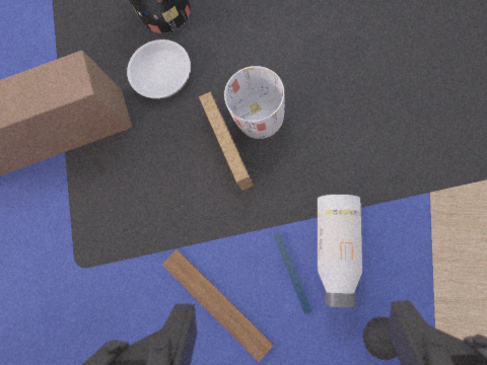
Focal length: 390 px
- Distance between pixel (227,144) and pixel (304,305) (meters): 0.19
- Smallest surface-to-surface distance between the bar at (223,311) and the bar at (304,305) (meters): 0.04
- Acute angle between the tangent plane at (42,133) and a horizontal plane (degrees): 90
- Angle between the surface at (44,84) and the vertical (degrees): 90
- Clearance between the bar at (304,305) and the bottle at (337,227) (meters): 0.02
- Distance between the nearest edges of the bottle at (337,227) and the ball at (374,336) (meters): 0.02
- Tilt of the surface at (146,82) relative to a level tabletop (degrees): 1
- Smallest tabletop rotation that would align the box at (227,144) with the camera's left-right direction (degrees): 67
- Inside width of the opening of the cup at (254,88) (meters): 0.06
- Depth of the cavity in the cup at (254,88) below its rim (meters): 0.05
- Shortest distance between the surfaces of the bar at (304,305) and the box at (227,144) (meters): 0.06
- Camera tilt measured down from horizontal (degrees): 74
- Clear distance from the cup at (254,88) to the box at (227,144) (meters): 0.01
